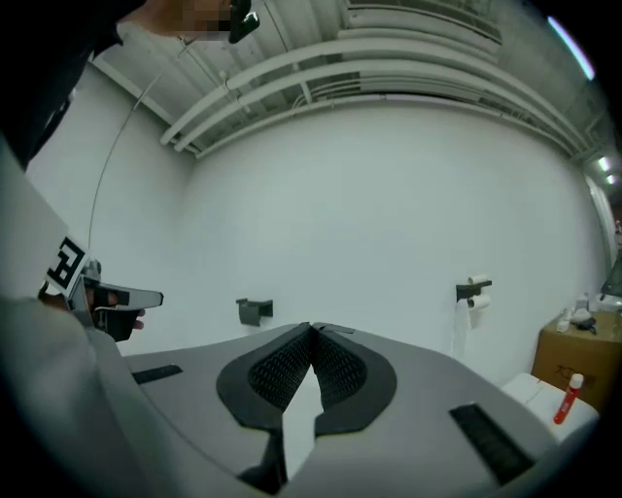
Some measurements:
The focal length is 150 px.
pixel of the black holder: (255, 310)
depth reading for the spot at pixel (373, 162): 77cm
